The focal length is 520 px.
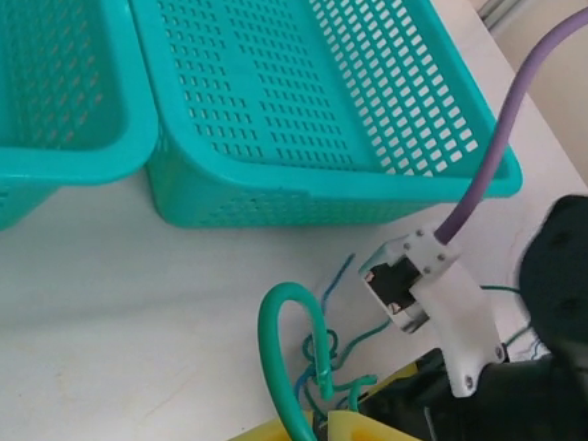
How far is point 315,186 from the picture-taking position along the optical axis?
24.3cm

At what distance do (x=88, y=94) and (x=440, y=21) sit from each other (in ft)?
0.973

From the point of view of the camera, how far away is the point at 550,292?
0.495 ft

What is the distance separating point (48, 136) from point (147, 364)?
123mm

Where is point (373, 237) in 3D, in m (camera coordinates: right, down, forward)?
(0.062, 0.013, 0.405)

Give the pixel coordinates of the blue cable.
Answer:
(335, 283)

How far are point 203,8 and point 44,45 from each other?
0.191 m

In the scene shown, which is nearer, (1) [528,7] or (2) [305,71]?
(2) [305,71]

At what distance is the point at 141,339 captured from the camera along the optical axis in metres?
0.271

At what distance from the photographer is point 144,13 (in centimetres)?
24.1

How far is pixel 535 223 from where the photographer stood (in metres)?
0.555

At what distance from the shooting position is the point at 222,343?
293 mm

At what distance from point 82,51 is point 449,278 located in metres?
0.193

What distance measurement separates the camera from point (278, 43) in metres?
0.466

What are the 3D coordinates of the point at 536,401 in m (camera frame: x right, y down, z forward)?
(0.096, 0.071, 0.198)

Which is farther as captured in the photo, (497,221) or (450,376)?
(497,221)

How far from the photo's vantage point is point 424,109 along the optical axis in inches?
16.21

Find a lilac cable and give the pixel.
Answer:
[505,120]

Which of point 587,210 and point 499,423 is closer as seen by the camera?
point 587,210

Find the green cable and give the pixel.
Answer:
(272, 375)
